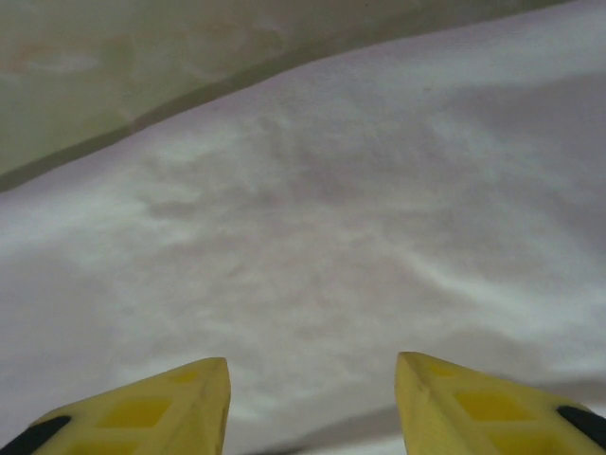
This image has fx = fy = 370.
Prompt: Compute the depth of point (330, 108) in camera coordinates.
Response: Roughly 0.126 m from the viewpoint.

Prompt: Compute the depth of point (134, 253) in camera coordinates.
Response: Roughly 0.148 m from the viewpoint.

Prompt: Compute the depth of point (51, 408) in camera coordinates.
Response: Roughly 0.171 m from the viewpoint.

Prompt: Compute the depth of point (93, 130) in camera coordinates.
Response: Roughly 0.141 m from the viewpoint.

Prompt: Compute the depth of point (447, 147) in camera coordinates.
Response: Roughly 0.124 m from the viewpoint.

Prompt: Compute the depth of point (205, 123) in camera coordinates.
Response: Roughly 0.133 m from the viewpoint.

